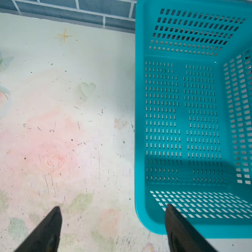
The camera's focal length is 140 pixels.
Operator: If I'm the end effector, what's the offset to the teal basket at (137,109) from my fingertips? Measure in cm. Just the number. Use signs: + is right and up and forward.
Robot: [+4.0, +2.2, +13.1]
